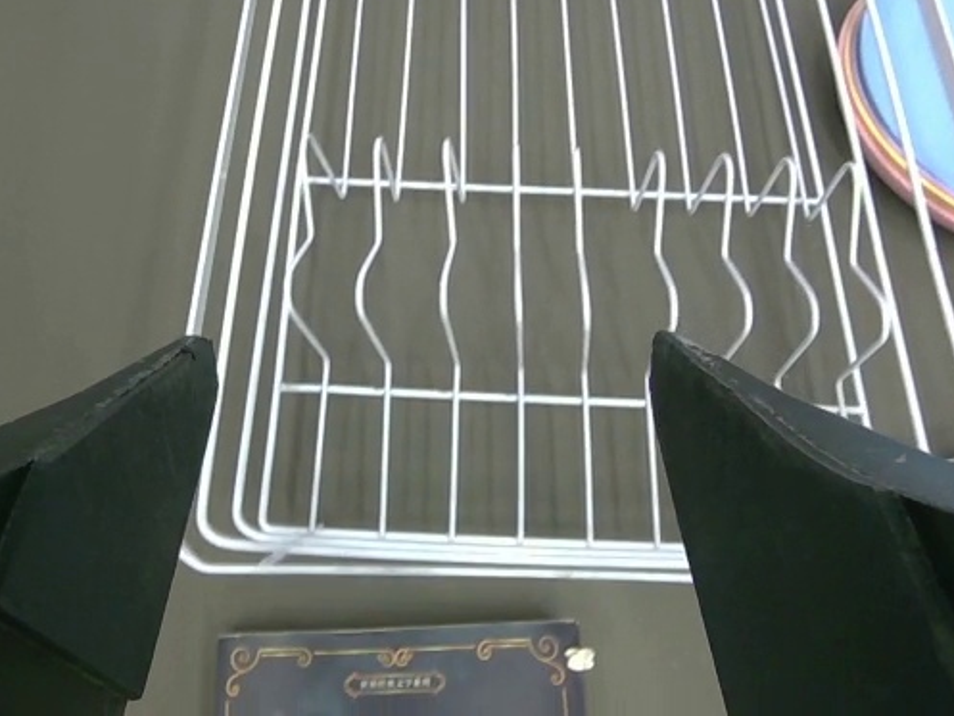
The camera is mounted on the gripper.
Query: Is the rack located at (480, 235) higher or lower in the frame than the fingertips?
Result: Higher.
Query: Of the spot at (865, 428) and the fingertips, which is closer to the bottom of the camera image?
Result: The spot at (865, 428).
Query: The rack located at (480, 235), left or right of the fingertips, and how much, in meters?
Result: Right 0.027 m.
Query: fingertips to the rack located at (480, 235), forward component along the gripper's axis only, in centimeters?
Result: 18.4 cm.
